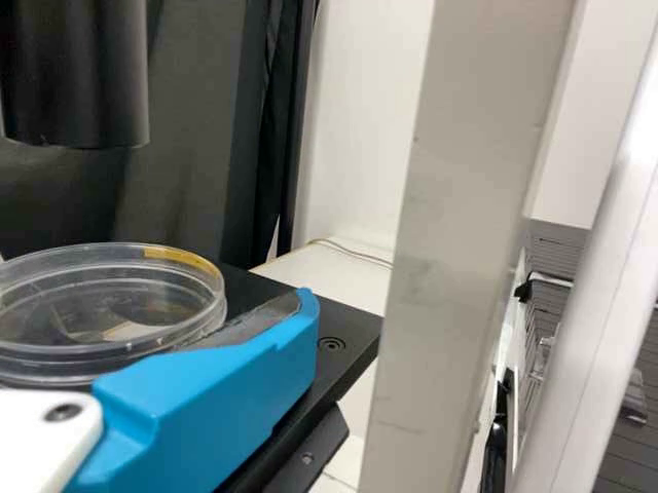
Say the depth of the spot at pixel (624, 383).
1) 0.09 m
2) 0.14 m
2) 0.14 m
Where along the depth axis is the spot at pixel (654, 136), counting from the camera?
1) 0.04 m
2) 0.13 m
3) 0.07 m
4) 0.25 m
2) 0.13 m
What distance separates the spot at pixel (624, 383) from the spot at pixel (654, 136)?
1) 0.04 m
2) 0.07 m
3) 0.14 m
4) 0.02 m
2) 0.07 m
